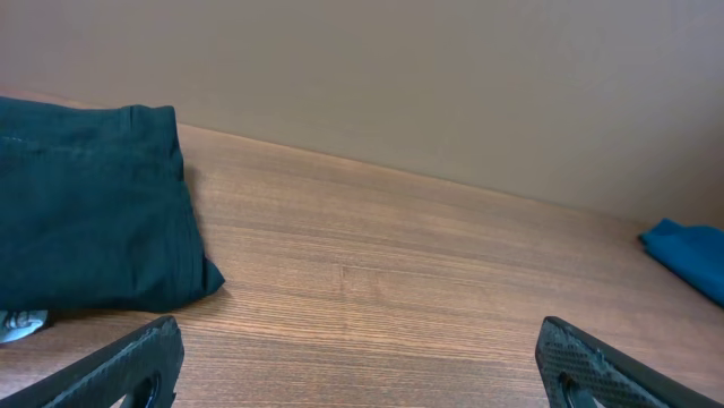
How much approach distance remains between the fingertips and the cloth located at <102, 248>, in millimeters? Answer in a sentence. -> In the gripper's forward direction, the gap from the tips to the cloth located at <102, 248> measures 142 mm.
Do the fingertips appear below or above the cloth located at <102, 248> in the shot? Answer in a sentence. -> The fingertips appear below the cloth located at <102, 248> in the shot.
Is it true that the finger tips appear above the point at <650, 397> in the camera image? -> Yes.
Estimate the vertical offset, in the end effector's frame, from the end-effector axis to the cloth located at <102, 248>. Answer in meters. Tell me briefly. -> Move the gripper 0.066 m down.
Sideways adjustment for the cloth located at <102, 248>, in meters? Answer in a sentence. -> Measured sideways from the fingers, the position of the cloth located at <102, 248> is 0.180 m left.
